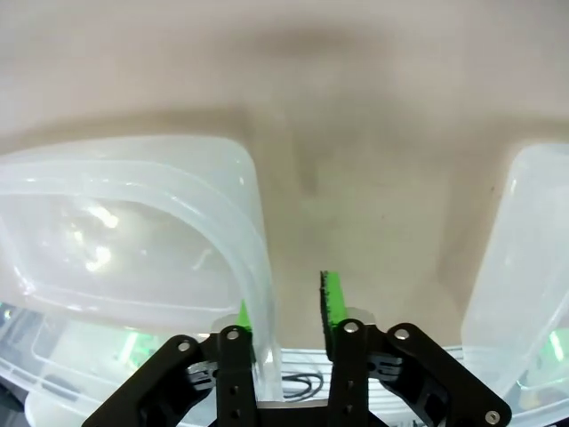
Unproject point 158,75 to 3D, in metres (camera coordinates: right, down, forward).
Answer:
(-0.068, -0.078, 0.152)

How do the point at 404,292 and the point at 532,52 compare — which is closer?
the point at 532,52

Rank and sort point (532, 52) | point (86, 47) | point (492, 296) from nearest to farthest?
point (532, 52)
point (86, 47)
point (492, 296)

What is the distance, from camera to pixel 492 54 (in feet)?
0.421

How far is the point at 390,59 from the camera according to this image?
0.457 feet

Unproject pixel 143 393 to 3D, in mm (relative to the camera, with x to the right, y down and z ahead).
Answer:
(-40, 49, 75)

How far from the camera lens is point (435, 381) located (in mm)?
78

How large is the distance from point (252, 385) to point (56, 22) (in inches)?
8.61

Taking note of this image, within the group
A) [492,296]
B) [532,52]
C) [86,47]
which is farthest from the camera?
[492,296]

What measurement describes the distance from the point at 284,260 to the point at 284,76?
115 millimetres

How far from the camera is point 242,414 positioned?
71 millimetres

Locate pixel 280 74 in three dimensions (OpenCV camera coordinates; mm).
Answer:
(-2, -72, 149)

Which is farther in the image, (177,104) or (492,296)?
(492,296)

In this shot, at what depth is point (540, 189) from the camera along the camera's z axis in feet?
0.520

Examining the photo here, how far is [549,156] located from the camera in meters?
0.150

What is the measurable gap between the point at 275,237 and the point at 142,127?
10.5 centimetres

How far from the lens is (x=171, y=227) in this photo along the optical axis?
204mm

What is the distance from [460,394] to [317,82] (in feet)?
0.474

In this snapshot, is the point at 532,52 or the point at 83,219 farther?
the point at 83,219

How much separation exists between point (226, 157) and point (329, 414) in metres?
0.139

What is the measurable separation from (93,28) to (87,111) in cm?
5.2

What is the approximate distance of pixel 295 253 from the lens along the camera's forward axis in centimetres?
20.6

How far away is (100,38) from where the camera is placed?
0.463ft
